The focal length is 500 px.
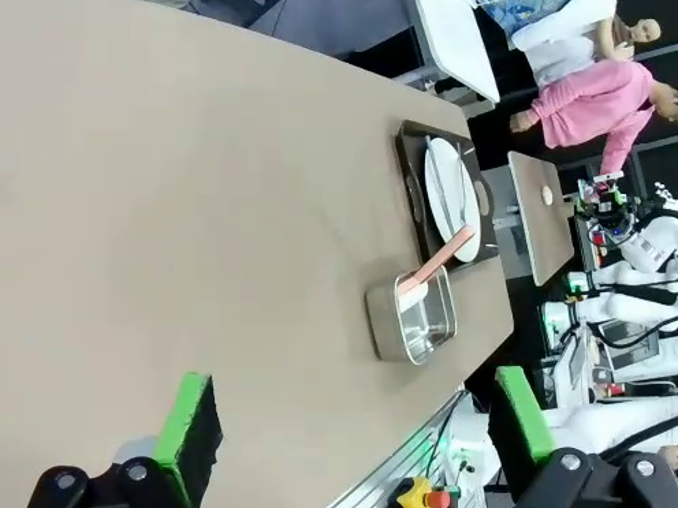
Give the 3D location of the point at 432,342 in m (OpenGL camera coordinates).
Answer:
(0.149, -0.141, -0.772)

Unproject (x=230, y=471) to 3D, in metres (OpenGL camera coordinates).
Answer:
(-0.106, -0.211, -0.442)

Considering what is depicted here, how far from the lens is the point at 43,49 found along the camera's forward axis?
35.4 centimetres

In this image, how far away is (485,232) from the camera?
1.117 metres

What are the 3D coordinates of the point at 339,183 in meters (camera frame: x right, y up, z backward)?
(0.001, 0.099, -0.693)

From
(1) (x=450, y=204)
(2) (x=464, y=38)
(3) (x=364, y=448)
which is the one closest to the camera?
(3) (x=364, y=448)

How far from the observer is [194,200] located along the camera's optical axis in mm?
477

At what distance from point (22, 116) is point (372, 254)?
508mm

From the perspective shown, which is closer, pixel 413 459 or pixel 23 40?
pixel 23 40

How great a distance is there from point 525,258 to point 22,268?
2104 mm

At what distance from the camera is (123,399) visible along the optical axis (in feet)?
1.218

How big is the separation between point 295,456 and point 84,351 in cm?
26.8

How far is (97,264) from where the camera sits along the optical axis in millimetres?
377

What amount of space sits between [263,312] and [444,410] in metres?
0.753

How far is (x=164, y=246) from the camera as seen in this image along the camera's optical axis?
43.7cm

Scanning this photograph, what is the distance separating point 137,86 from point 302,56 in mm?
307

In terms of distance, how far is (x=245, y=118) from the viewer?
55.6cm

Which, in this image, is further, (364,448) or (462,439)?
(462,439)

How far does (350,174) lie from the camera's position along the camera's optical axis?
720mm

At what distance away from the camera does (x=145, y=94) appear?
17.47 inches

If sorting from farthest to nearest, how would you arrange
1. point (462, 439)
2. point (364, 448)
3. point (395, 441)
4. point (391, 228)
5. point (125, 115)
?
1. point (462, 439)
2. point (391, 228)
3. point (395, 441)
4. point (364, 448)
5. point (125, 115)

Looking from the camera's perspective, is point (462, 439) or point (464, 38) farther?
point (464, 38)

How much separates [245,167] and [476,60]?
129.2 centimetres
